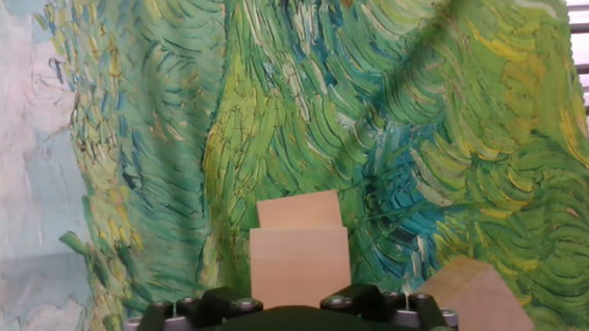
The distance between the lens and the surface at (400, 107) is forty-two centimetres.
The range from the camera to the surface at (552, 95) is forty-four centimetres.
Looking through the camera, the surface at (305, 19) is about forty-two centimetres away.
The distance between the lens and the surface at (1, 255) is thirty-eight centimetres.
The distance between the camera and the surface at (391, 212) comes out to forty-one centimetres.
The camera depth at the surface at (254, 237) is thirty-three centimetres.
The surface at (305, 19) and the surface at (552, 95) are twenty-four centimetres apart.
